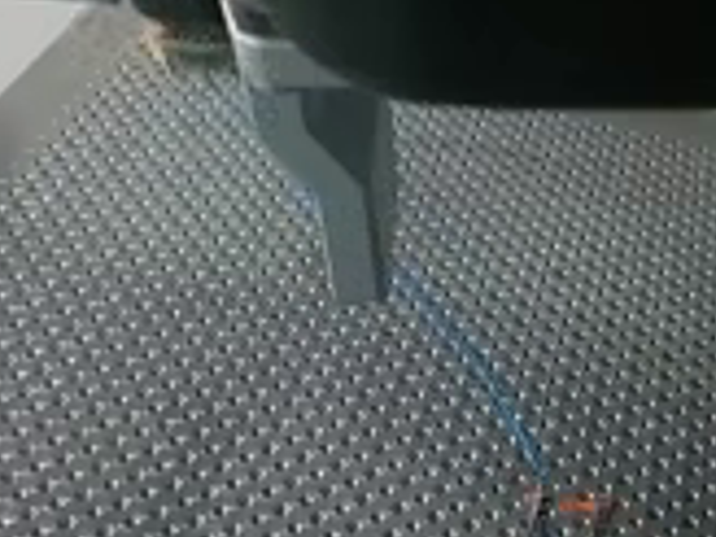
[INFO] the spot at pixel column 456, row 255 observed depth: 36 inches
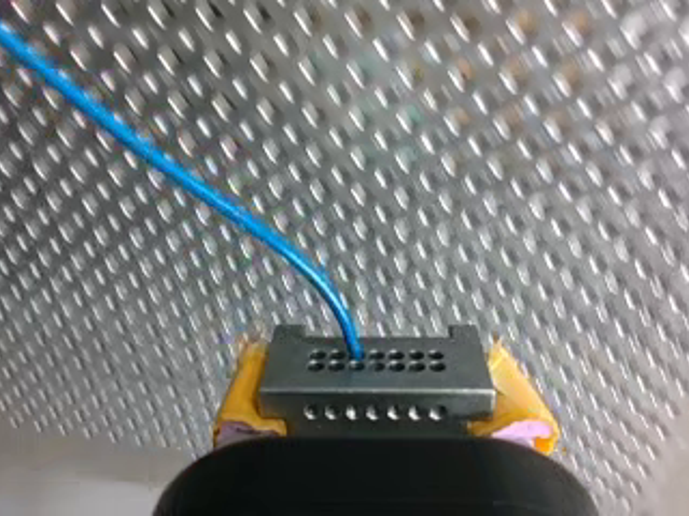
[INFO] the spot at pixel column 261, row 117 observed depth: 11 inches
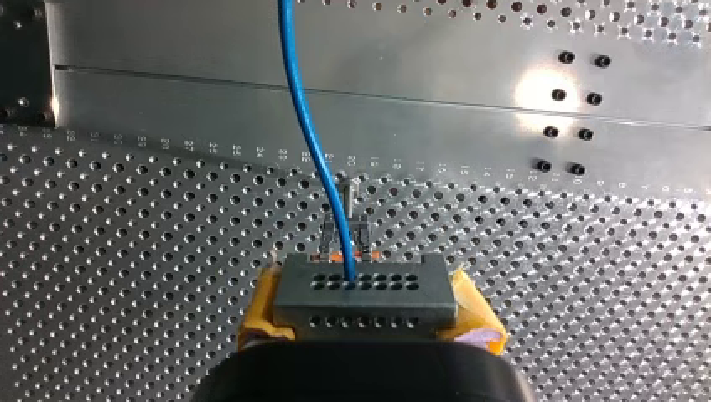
[INFO] the spot at pixel column 42, row 237 observed depth: 18 inches
